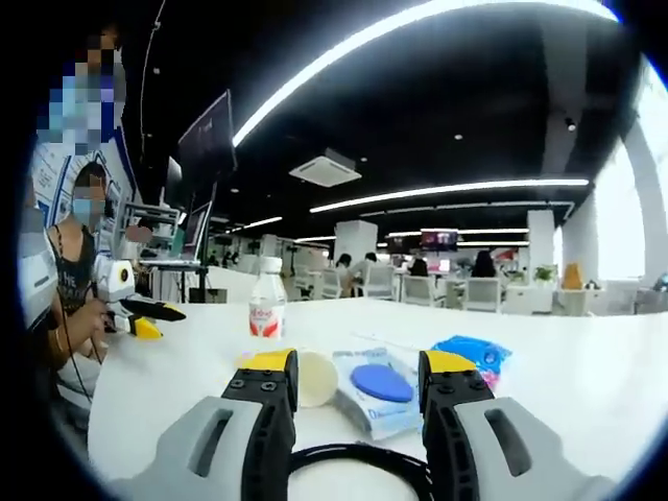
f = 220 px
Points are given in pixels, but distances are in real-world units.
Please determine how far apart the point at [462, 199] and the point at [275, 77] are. 4229 mm.
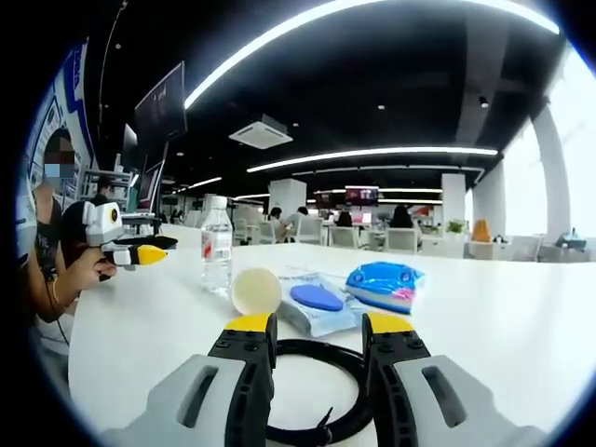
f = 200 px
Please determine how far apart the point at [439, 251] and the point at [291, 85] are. 3291 mm.
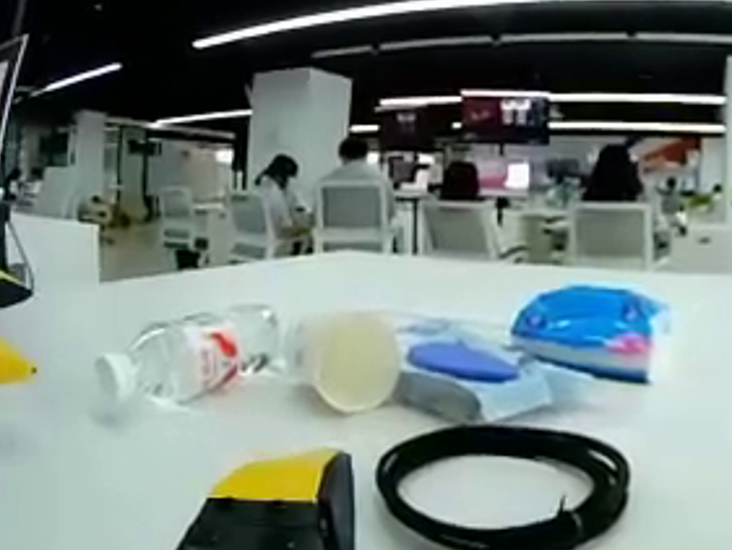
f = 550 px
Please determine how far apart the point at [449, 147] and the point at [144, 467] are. 3667 mm.
